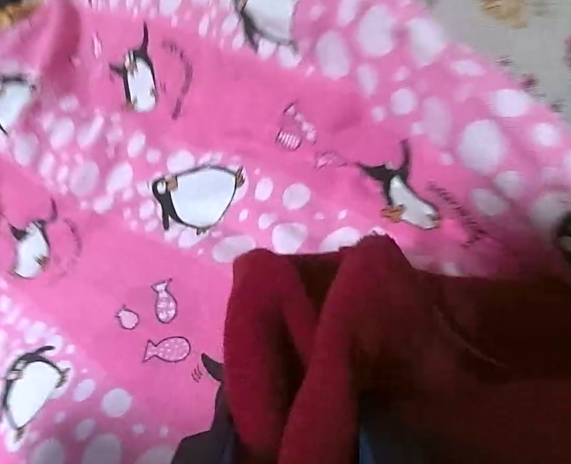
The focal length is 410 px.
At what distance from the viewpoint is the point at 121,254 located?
21.6 centimetres

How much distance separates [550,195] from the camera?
4.55 inches

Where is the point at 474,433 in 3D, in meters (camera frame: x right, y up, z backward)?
(0.059, -0.060, -0.106)

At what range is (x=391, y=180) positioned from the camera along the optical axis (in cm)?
19.9

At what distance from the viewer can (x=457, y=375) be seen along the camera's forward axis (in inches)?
4.66

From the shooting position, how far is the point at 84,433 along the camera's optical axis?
0.494 feet

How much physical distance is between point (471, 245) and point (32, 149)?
281mm

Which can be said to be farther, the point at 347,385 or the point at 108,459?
the point at 108,459

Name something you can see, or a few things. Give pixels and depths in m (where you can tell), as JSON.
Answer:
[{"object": "dark red garment", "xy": [417, 359]}, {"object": "penguin blanket", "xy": [83, 223], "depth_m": 0.237}]

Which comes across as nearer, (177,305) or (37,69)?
(177,305)

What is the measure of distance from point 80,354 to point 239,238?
0.099 meters

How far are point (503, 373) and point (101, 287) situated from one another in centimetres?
19.3

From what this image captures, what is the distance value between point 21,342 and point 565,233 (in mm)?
270

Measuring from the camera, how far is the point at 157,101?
25.1cm

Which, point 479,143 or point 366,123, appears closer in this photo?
point 479,143

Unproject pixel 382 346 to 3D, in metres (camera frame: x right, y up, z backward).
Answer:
(0.028, -0.032, -0.112)

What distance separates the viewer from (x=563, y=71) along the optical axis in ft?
0.441

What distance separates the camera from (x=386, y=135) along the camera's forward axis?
181 millimetres
